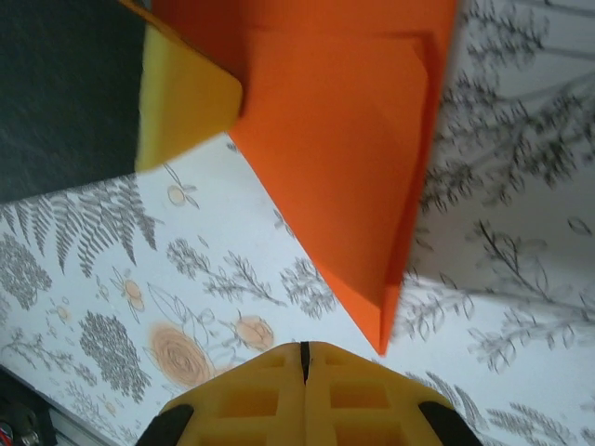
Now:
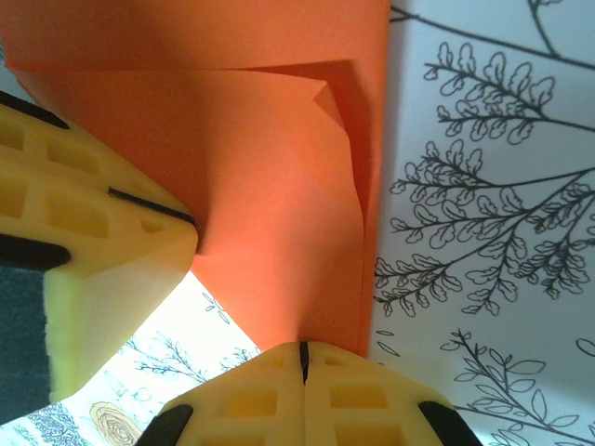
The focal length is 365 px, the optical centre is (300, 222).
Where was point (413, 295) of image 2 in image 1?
[445, 193]
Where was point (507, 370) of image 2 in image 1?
[516, 251]
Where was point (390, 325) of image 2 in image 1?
[426, 223]
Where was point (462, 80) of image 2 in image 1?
[484, 24]
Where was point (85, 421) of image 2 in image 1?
[146, 352]
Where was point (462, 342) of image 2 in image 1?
[482, 231]
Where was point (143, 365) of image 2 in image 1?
[211, 286]
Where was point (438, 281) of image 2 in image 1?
[464, 180]
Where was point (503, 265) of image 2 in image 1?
[513, 162]
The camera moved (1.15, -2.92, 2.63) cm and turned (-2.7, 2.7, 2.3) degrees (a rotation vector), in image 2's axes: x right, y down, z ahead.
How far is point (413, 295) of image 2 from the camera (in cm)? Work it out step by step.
Same point in image 1: (445, 193)
Lens distortion: small
With the camera's turn undone = (445, 193) rotated by (2.7, -2.7, -2.3) degrees = (425, 171)
Shift in y = 171 - 295 = -124 px
Pixels from centre = 171 - 222 = -51 px
Depth = (focal length * move down - pixels from centre * move ahead) / shift = (365 * (-2.92) - (-51) * 2.63) / (-124) = (-1065.8 - (-134.13)) / (-124) = -931.67 / (-124) = 7.5 cm
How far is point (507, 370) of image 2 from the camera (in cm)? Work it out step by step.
Same point in image 1: (516, 251)
Lens distortion: small
With the camera's turn undone = (516, 251) rotated by (2.7, -2.7, -2.3) degrees = (494, 225)
Shift in y = 225 - 370 = -145 px
Pixels from centre = 225 - 222 = 3 px
Depth = (focal length * move down - pixels from centre * move ahead) / shift = (365 * (-2.92) - 3 * 2.63) / (-145) = (-1065.8 - 7.89) / (-145) = -1073.69 / (-145) = 7.4 cm
